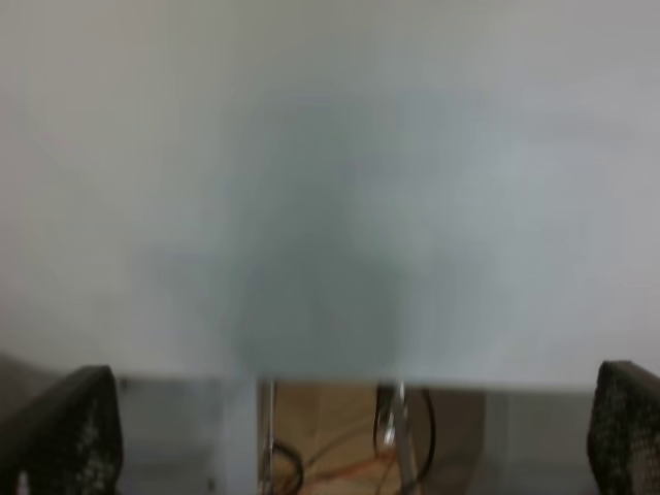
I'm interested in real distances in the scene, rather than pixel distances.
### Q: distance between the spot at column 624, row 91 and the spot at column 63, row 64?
18.9cm.

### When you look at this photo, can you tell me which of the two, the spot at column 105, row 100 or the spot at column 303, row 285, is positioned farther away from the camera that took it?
The spot at column 303, row 285.

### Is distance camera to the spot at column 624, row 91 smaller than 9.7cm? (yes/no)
No.

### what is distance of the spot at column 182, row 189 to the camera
23.3cm.

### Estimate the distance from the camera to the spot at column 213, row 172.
23.0cm.

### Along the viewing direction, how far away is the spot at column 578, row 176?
22.9cm.

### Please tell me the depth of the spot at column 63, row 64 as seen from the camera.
21.0cm.

